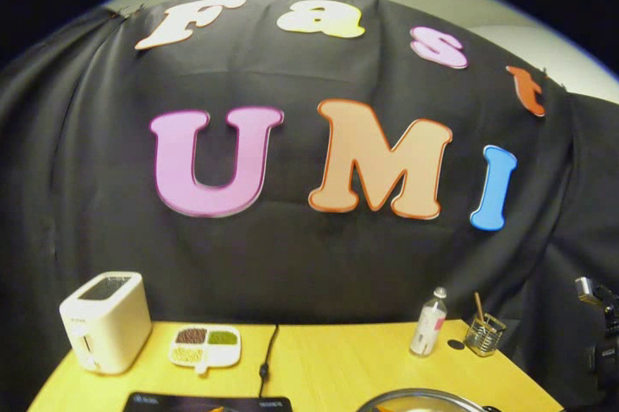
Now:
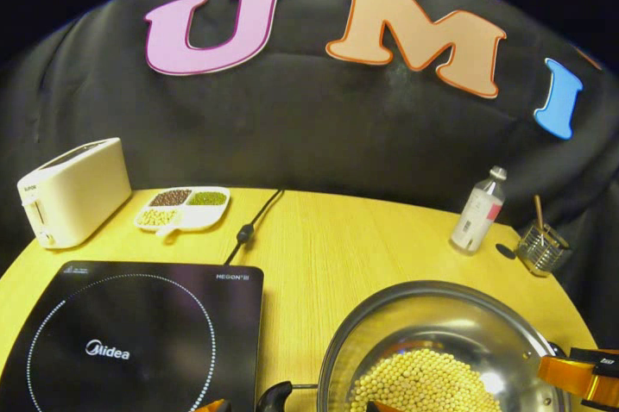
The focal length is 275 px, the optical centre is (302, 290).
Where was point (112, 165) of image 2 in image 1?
[139, 301]
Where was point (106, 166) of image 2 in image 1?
[136, 303]
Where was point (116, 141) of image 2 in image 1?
[139, 278]
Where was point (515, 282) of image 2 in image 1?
[466, 368]
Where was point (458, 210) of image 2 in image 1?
[414, 322]
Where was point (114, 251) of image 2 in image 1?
[157, 381]
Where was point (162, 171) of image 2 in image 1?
[176, 307]
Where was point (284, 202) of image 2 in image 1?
[282, 338]
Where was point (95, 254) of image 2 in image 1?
[142, 383]
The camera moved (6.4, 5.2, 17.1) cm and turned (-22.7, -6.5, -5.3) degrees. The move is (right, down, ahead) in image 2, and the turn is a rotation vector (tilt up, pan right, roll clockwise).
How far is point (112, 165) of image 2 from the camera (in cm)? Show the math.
Match in image 1: (139, 301)
Lens distortion: too large to triangulate
Depth ~ 38.6 cm
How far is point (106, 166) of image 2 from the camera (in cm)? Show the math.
Match in image 1: (136, 303)
Lens distortion: too large to triangulate
Depth ~ 36.9 cm
